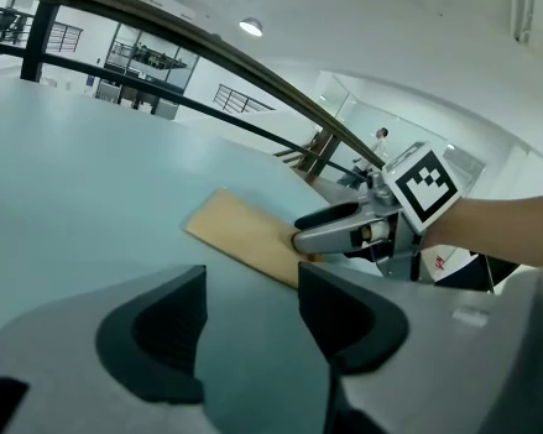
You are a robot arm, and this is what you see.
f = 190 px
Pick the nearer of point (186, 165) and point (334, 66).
point (186, 165)

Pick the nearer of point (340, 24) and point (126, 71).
point (340, 24)

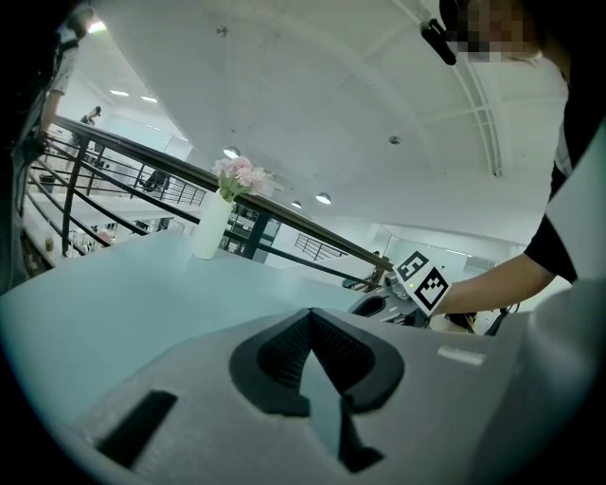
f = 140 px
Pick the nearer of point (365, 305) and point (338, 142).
point (365, 305)

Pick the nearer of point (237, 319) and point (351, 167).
point (237, 319)

